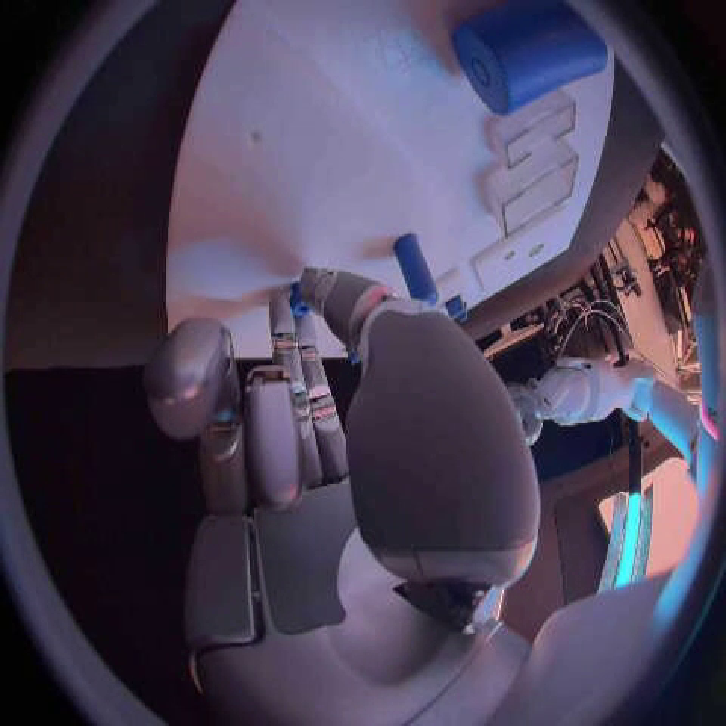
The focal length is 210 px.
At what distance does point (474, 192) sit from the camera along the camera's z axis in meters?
0.108

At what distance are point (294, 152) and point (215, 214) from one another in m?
0.042

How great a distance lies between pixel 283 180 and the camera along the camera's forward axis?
7.4cm

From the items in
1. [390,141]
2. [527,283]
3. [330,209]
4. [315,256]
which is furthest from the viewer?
[527,283]

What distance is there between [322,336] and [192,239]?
17.3 centimetres

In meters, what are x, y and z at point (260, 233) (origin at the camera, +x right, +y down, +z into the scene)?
(-0.051, -0.054, 0.092)

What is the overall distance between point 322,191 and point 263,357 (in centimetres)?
18.6

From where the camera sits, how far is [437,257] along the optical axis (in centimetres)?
16.7

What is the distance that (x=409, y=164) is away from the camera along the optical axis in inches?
3.34

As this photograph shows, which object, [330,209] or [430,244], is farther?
[430,244]

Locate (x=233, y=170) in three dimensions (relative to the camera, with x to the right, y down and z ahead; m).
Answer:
(-0.051, -0.063, 0.060)

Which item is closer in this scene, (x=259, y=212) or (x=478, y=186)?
(x=259, y=212)

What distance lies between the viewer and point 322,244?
11.6 cm

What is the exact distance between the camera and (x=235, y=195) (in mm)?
69

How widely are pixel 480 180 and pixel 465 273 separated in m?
0.109

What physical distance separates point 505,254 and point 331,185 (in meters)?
0.196

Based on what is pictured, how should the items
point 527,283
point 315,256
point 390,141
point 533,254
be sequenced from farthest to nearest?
point 527,283, point 533,254, point 315,256, point 390,141

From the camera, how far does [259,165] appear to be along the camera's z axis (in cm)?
6.4

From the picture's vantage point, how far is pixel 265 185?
0.235 feet

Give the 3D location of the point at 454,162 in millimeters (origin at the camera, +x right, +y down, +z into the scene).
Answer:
(54, -91, 87)

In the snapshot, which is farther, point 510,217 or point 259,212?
point 510,217

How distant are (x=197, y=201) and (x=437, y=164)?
12.1 centimetres

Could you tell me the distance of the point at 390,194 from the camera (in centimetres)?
9.9
